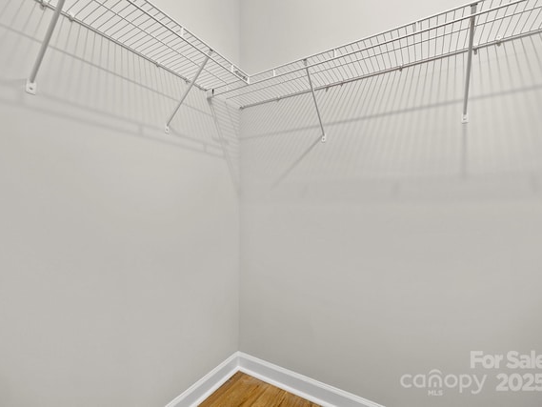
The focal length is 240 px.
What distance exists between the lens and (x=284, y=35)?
1581mm

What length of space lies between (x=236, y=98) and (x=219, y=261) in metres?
1.10

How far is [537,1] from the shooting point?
3.32 feet

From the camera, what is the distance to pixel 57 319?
2.72 ft

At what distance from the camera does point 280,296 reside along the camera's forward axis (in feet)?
5.06

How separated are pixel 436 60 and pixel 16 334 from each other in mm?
1922

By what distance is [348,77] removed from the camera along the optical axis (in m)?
1.36

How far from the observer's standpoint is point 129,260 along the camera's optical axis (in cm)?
104

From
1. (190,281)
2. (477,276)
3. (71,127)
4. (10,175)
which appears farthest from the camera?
(190,281)

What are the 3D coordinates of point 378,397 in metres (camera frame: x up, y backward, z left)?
(-0.98, -1.25, -0.54)

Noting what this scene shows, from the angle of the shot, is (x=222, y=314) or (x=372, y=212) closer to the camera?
(x=372, y=212)

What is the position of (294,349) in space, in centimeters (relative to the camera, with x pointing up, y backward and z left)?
(-88, -149, -14)

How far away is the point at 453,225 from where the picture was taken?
1.11 m

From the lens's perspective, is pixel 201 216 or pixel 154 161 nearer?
pixel 154 161

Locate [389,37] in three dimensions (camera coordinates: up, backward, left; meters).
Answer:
(0.83, -1.25, -0.59)

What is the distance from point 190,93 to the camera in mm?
1364

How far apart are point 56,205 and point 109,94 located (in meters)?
0.48

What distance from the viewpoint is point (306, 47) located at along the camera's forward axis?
151 cm

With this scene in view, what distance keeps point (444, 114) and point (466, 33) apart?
349 millimetres

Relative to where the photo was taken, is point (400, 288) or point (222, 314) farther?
point (222, 314)

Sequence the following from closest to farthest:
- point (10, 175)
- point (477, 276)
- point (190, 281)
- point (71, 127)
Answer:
point (10, 175), point (71, 127), point (477, 276), point (190, 281)

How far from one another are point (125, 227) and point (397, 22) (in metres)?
1.63

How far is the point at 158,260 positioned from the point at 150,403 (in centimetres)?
65
